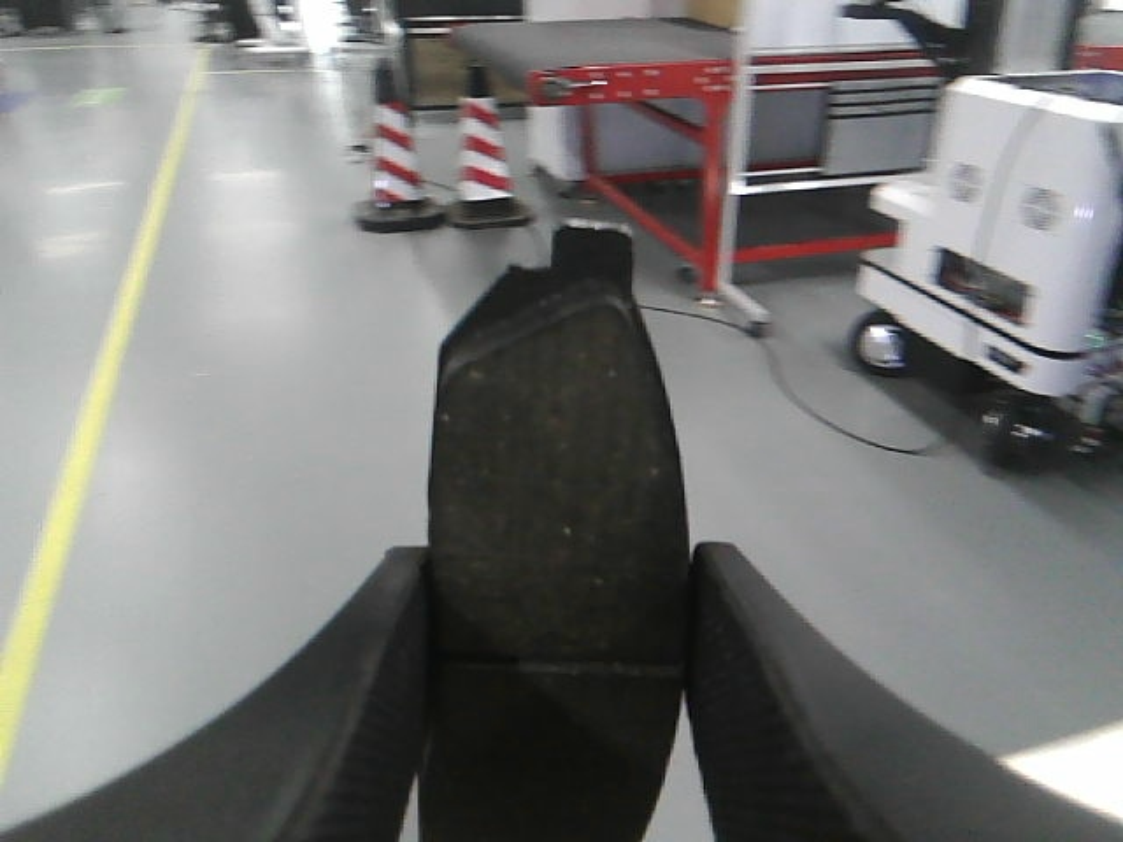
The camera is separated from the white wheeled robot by 191.4 cm.
